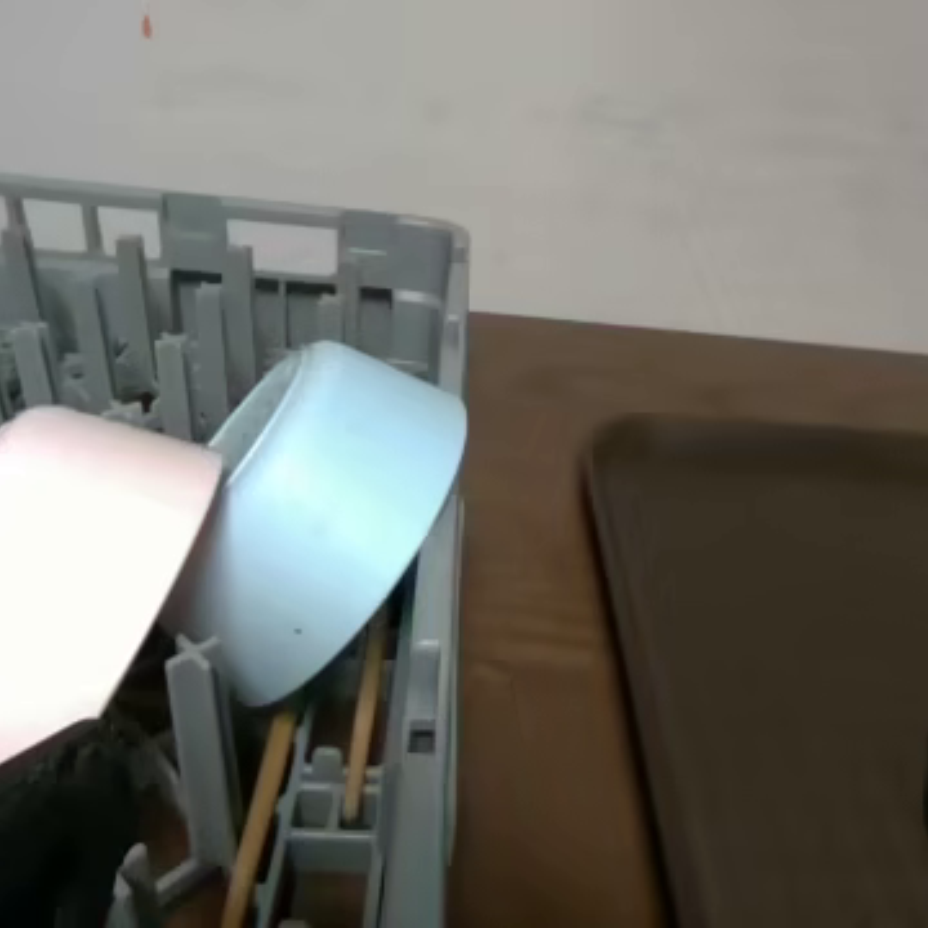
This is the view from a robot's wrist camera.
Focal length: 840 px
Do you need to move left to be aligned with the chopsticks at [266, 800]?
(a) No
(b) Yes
b
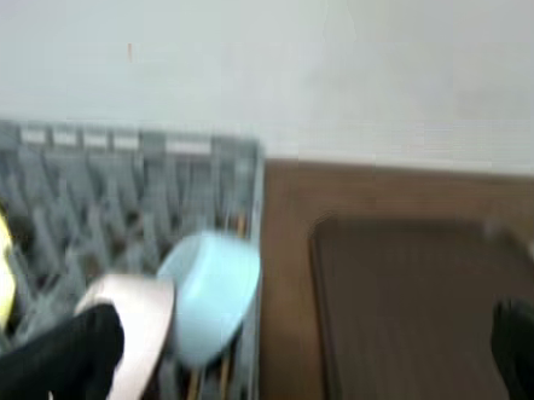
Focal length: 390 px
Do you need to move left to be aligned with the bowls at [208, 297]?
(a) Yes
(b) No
a
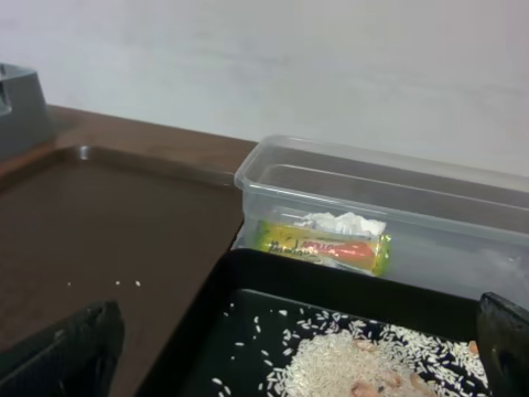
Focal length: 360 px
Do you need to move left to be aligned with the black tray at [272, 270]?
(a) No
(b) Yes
b
